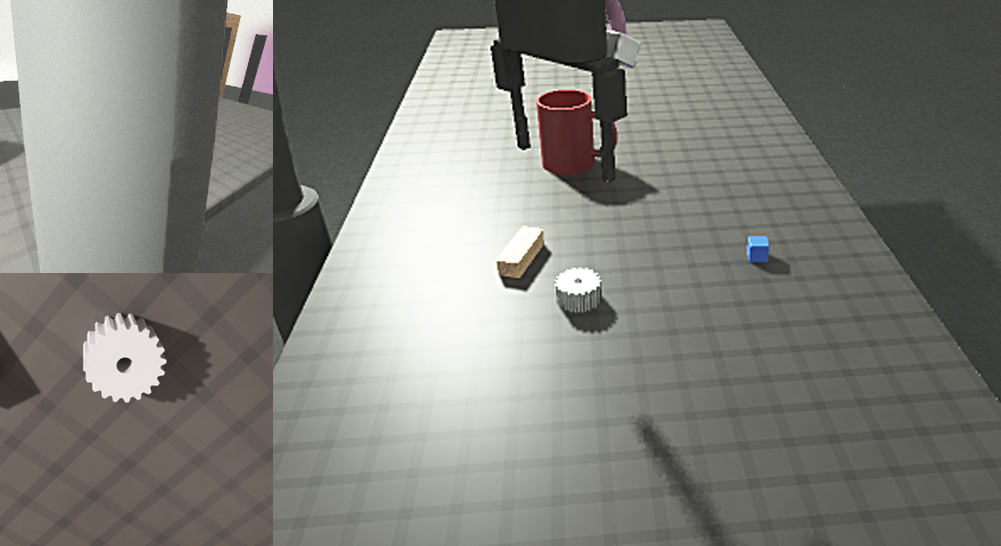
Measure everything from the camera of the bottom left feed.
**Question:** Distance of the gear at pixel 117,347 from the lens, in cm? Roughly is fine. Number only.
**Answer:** 19

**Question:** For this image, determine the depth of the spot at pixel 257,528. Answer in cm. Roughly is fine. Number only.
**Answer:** 30

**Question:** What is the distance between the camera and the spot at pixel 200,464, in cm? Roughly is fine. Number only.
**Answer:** 26

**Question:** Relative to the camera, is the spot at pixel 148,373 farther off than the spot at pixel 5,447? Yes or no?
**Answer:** no

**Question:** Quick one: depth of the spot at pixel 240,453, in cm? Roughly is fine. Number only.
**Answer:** 26

